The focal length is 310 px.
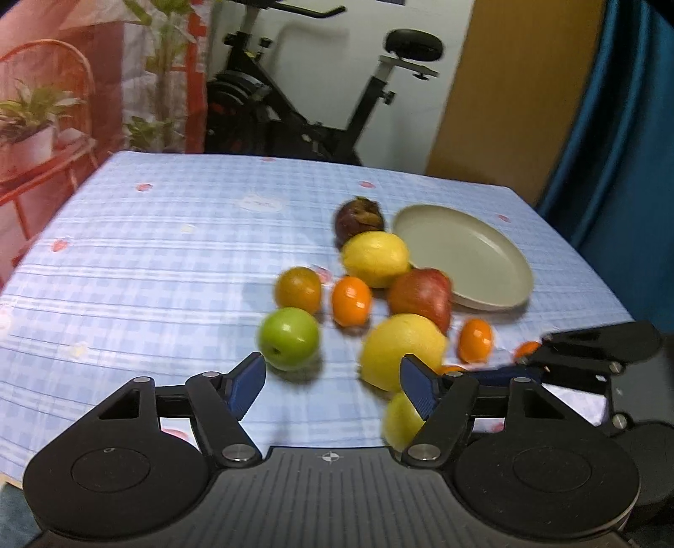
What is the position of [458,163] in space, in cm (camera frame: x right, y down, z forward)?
(31.4, -30.7, 72.4)

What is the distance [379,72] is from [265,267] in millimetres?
944

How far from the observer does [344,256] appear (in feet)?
0.99

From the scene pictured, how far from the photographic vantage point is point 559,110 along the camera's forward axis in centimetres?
53.7

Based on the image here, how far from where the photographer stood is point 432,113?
1.22m

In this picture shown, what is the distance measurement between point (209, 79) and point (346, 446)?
1.56 m

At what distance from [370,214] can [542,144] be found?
0.62 meters

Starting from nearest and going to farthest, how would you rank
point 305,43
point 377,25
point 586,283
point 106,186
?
point 106,186 → point 586,283 → point 377,25 → point 305,43

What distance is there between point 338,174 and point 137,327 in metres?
0.41

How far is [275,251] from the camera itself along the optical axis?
0.34 metres

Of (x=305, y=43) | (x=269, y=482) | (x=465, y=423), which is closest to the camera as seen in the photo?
(x=269, y=482)

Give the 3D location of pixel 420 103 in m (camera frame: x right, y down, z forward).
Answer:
(0.373, -0.793, 1.198)

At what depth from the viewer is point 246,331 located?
0.26 metres

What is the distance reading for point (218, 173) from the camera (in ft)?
1.51

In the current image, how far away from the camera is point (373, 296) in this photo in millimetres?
310

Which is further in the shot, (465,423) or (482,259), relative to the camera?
(482,259)

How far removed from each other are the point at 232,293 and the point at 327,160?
1013 millimetres

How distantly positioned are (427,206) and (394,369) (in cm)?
29.2

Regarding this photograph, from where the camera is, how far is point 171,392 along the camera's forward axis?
0.291 feet

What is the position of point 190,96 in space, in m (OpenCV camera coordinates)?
(-0.547, -0.709, 0.952)

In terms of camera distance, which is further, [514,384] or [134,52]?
[134,52]

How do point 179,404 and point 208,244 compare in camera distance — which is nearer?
point 179,404

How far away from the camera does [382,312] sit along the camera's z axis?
296 millimetres
